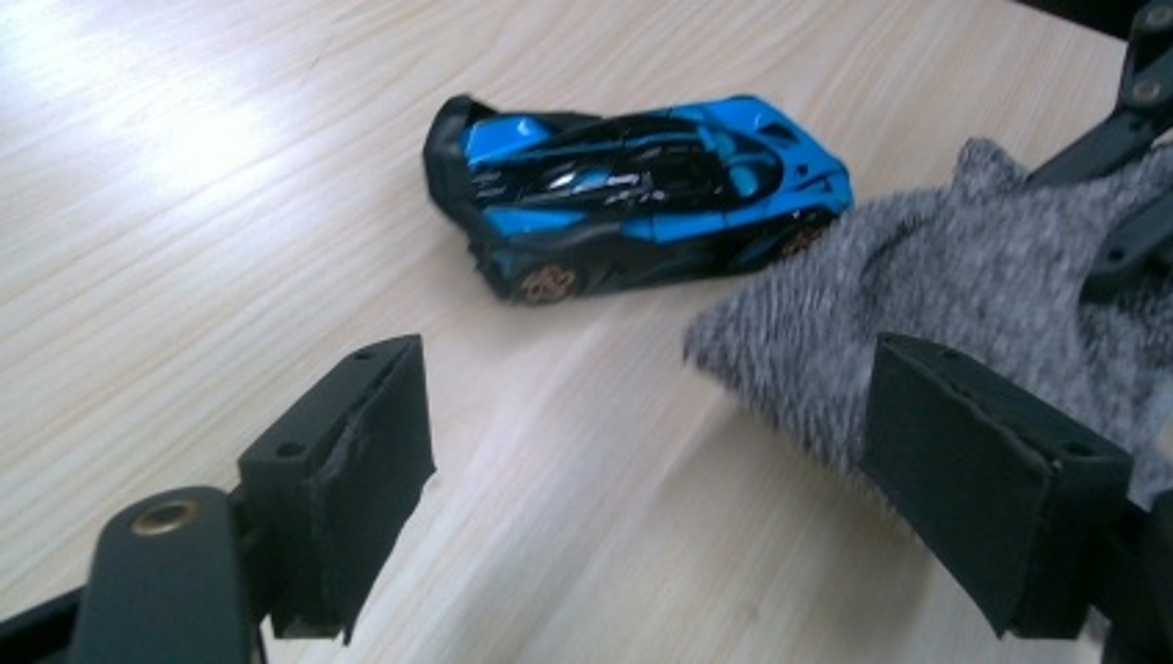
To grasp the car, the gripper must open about 2.2 inches.
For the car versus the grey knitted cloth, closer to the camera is the grey knitted cloth.
